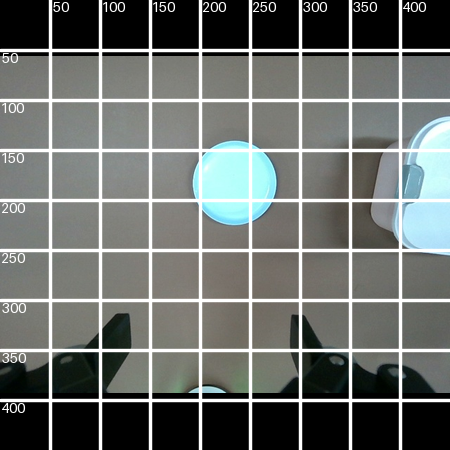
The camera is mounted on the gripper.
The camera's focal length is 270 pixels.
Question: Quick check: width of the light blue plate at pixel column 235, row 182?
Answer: Something like 18.5 centimeters.

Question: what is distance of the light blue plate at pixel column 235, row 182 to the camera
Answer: Somewhere near 61.3 centimeters.

